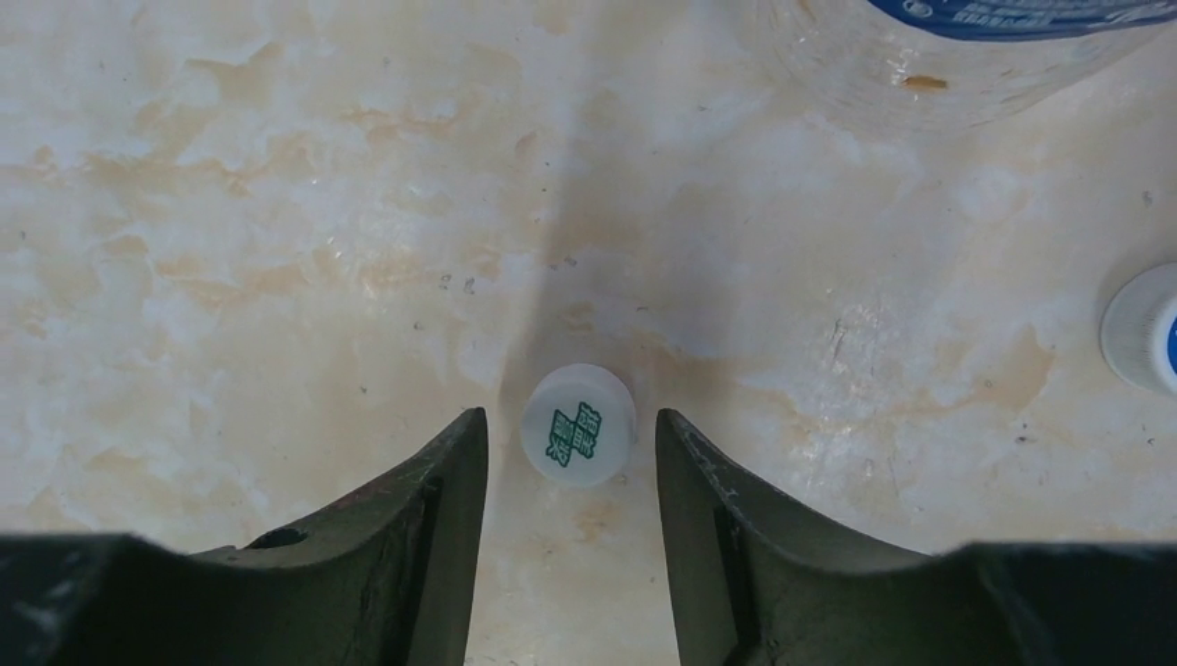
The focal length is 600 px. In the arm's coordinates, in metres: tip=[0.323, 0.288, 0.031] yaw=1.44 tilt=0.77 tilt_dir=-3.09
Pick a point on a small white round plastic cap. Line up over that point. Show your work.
Small white round plastic cap: at (579, 426)
Going straight down, the gripper lands at: (574, 417)
Gap right in the picture ≈ 0.001 m
Gap up in the picture ≈ -0.003 m
Picture right, in the arm's axes = (cos(yaw), sin(yaw)) = (cos(1.44), sin(1.44)) = (0.130, 0.991)
Picture up, in the arm's axes = (-sin(yaw), cos(yaw)) = (-0.991, 0.130)
Move = gap right × picture right + gap up × picture up = 0.001 × (0.130, 0.991) + (-0.003) × (-0.991, 0.130) = (0.003, 0.001) m
Goal = tip + move = (0.323, 0.288) + (0.003, 0.001) = (0.326, 0.289) m
Distance to move = √(0.003² + 0.001²) = 0.003 m
Lined up to begin with (within 0.02 m)? 0.003 < 0.02, so yes
